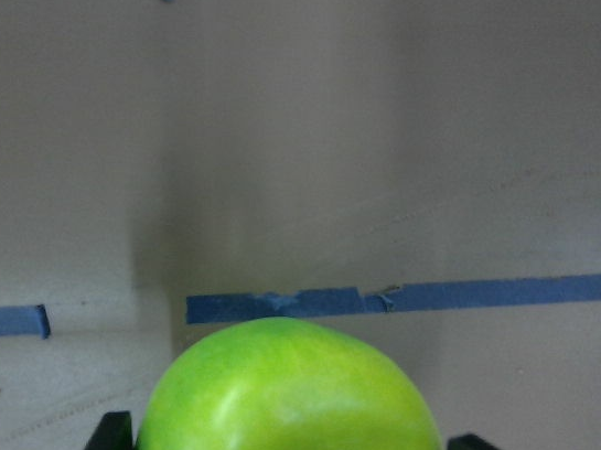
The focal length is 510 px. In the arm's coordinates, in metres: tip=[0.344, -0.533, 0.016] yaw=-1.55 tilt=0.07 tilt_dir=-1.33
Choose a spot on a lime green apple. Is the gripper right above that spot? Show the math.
Lime green apple: at (278, 407)
Where the gripper would land: (288, 418)
Gap right in the image ≈ -0.007 m
Gap up in the image ≈ 0.015 m
Image right, in the arm's axes = (cos(yaw), sin(yaw)) = (cos(-1.55), sin(-1.55)) = (0.021, -1.000)
Image up, in the arm's axes = (-sin(yaw), cos(yaw)) = (1.000, 0.021)
Move = gap right * image right + gap up * image up = -0.007 * (0.021, -1.000) + 0.015 * (1.000, 0.021) = (0.015, 0.007) m
Goal = tip + move = (0.344, -0.533) + (0.015, 0.007) = (0.359, -0.526) m
Length of the move = sqrt(0.015^2 + 0.007^2) = 0.017 m
Lined up (within 0.02 m)? 0.017 < 0.02, so yes
